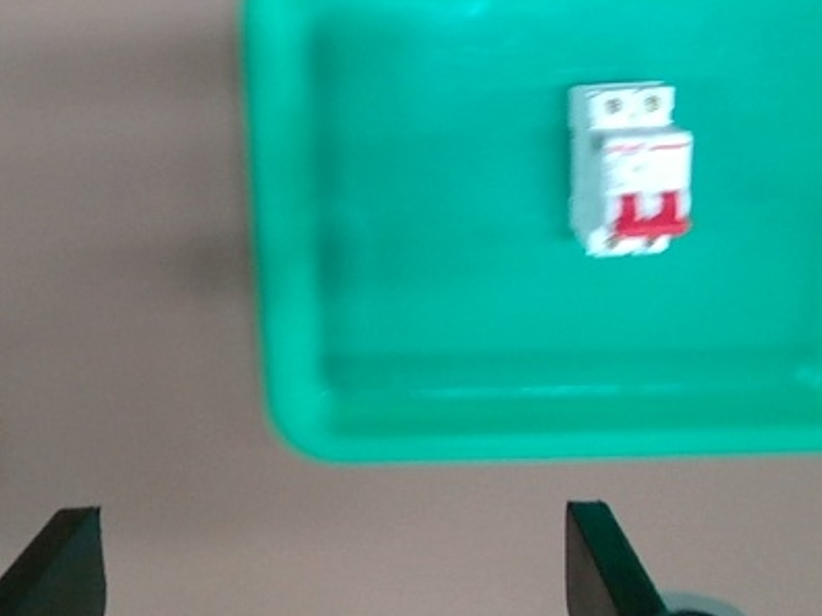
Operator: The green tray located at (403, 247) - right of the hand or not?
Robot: Yes
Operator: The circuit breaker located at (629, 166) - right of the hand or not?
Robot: Yes
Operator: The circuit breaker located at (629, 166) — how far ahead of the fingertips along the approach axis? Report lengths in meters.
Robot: About 0.187 m
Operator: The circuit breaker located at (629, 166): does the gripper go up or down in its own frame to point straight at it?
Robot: Up
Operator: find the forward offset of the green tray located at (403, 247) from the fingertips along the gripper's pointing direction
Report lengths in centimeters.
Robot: About 26.0 cm
